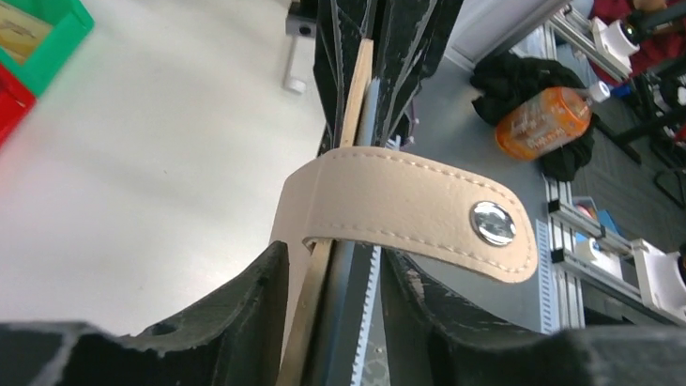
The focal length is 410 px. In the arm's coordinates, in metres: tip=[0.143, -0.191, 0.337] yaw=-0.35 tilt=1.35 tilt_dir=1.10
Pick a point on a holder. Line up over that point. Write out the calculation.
Holder: pixel (394, 196)
Going straight down, the gripper lands at: (333, 248)
Offset right in the picture ≈ -0.009 m (measured in the arm's xy plane; from this camera angle, the point appears right of the landing spot)
Offset up in the picture ≈ -0.003 m
Picture right, in the arm's axes = (cos(yaw), sin(yaw)) = (cos(-0.35), sin(-0.35)) = (0.939, -0.343)
Picture up, in the arm's axes = (-sin(yaw), cos(yaw)) = (0.343, 0.939)
Move = offset right · picture right + offset up · picture up = -0.009 · (0.939, -0.343) + (-0.003) · (0.343, 0.939) = (-0.009, 0.000) m
New position = tip + move = (0.143, -0.191) + (-0.009, 0.000) = (0.134, -0.191) m
Distance to move = √((-0.009)² + 0.000²) = 0.009 m
Lined up before moving (within 0.02 m)? 0.009 < 0.02, so yes
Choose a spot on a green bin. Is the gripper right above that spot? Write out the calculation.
Green bin: pixel (56, 60)
Going straight down, the gripper lands at: (333, 248)
Offset right in the picture ≈ -0.180 m
Offset up in the picture ≈ 0.268 m
Picture right, in the arm's axes = (cos(yaw), sin(yaw)) = (cos(-0.35), sin(-0.35)) = (0.939, -0.343)
Picture up, in the arm's axes = (-sin(yaw), cos(yaw)) = (0.343, 0.939)
Move = offset right · picture right + offset up · picture up = -0.180 · (0.939, -0.343) + 0.268 · (0.343, 0.939) = (-0.077, 0.313) m
New position = tip + move = (0.143, -0.191) + (-0.077, 0.313) = (0.066, 0.122) m
Distance to move = √((-0.077)² + 0.313²) = 0.322 m
Lined up (within 0.02 m)? 0.322 ≥ 0.02, so no
